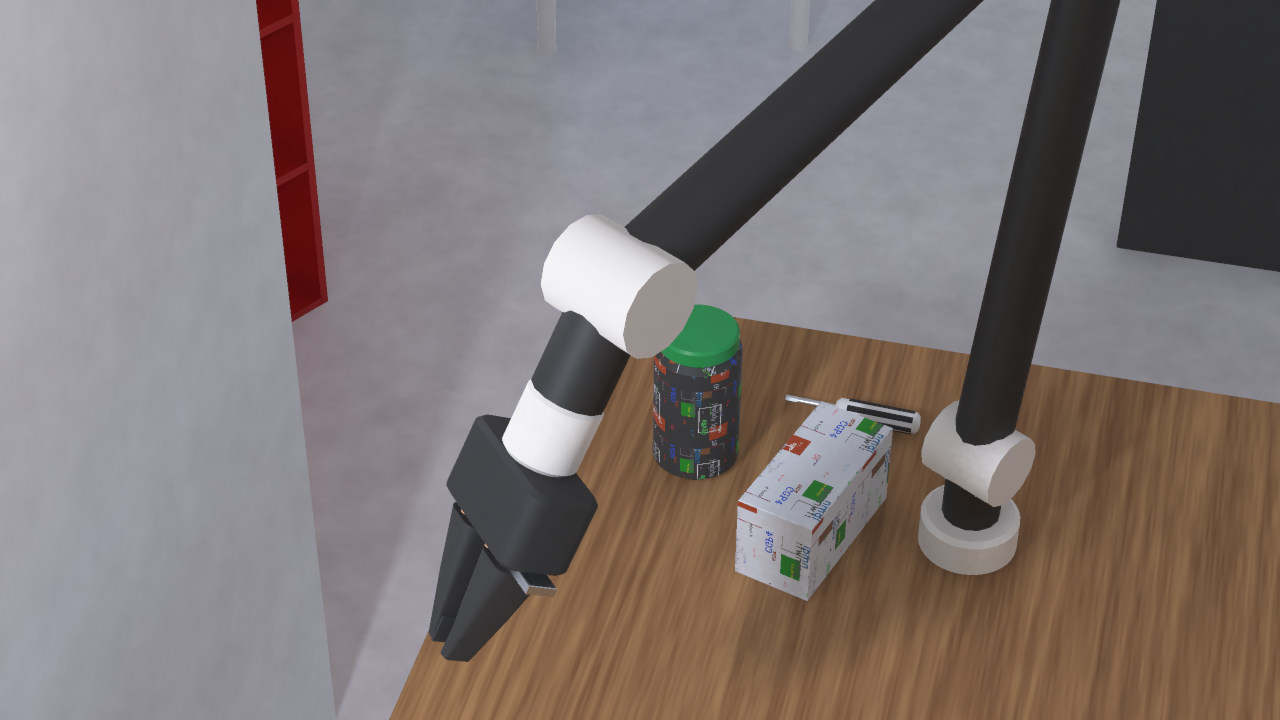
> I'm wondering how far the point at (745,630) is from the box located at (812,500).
Approx. 11cm
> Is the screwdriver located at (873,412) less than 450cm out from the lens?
Yes
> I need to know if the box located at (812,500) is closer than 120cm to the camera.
No
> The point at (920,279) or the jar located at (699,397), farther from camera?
The point at (920,279)
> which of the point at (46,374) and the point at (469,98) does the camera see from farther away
The point at (469,98)
